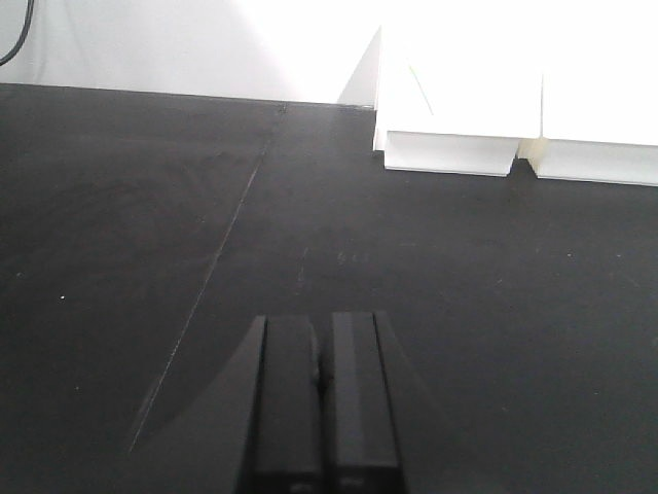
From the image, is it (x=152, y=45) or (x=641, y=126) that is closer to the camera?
(x=641, y=126)

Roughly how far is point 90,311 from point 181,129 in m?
0.322

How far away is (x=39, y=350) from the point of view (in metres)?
0.314

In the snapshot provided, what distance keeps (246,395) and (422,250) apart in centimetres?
35.3

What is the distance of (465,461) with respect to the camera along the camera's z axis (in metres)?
0.068

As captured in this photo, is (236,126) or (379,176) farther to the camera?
(236,126)

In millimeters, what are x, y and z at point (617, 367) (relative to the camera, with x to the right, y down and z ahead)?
(186, 91, 323)

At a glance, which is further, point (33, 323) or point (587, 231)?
point (587, 231)

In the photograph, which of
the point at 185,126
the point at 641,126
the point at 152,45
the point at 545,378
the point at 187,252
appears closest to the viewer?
the point at 545,378

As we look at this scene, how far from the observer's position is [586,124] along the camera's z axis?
49.3 cm

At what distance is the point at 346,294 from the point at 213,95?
47.2 cm

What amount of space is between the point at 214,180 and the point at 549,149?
33.6 cm

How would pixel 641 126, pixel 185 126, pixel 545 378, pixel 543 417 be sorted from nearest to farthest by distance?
pixel 543 417
pixel 545 378
pixel 641 126
pixel 185 126

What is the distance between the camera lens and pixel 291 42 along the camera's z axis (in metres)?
0.692

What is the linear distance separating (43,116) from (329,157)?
364 millimetres

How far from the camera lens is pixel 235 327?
33.8cm

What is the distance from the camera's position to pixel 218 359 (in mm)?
314

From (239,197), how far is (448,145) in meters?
0.217

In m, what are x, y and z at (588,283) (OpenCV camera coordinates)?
(0.205, 0.047, 0.394)

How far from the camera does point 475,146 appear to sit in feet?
1.680

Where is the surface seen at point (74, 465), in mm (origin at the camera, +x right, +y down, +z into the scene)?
(-123, 120, 252)

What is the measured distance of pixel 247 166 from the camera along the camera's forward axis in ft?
1.786

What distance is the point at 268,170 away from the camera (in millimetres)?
536
